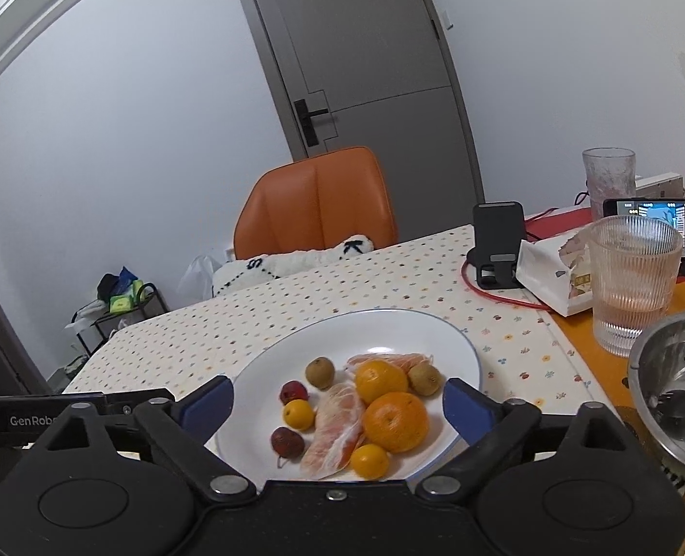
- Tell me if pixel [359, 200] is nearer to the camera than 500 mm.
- No
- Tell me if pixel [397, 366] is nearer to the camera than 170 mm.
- No
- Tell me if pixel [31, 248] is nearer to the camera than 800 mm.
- No
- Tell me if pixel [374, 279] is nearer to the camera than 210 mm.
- No
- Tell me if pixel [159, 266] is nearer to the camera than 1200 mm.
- No
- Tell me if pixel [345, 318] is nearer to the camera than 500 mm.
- Yes
